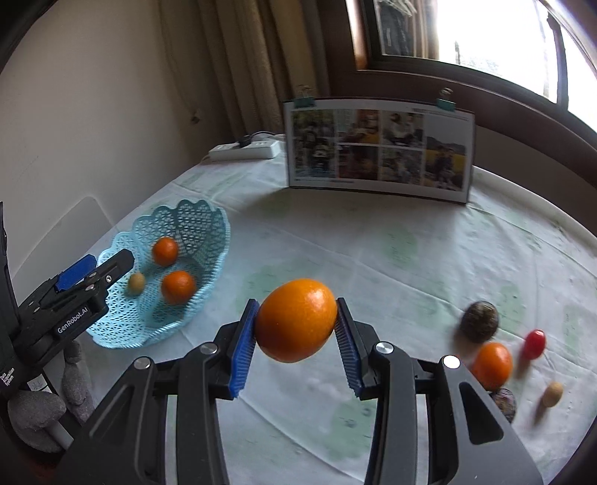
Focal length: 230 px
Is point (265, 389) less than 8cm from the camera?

no

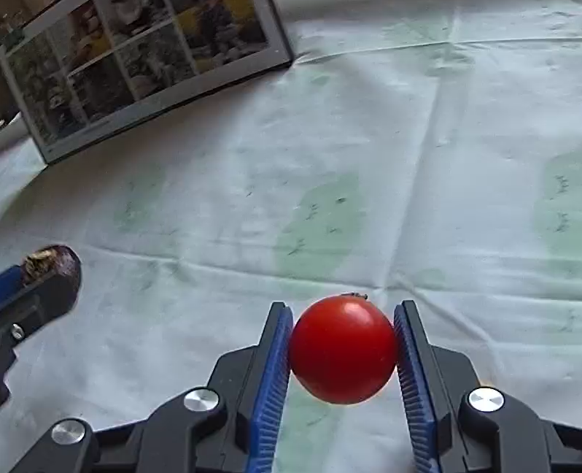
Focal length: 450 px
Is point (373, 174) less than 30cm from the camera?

yes

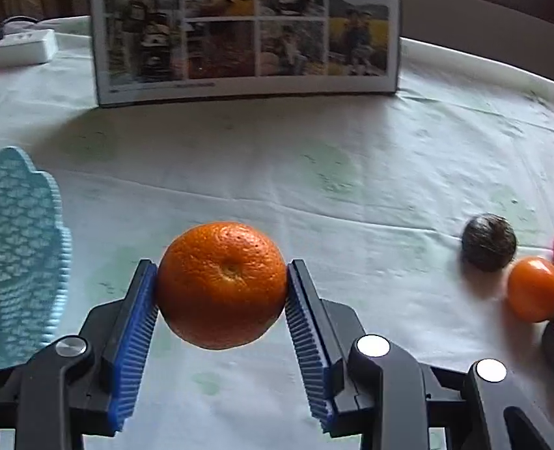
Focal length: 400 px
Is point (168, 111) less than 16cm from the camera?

no

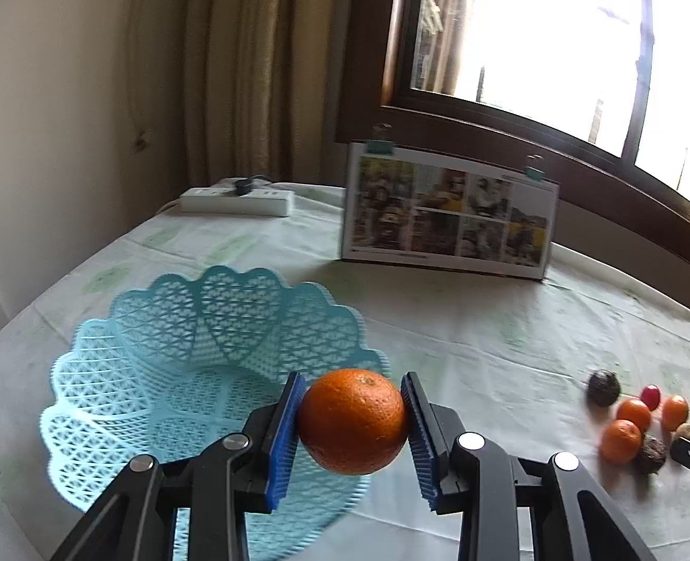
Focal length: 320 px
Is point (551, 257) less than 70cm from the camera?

yes

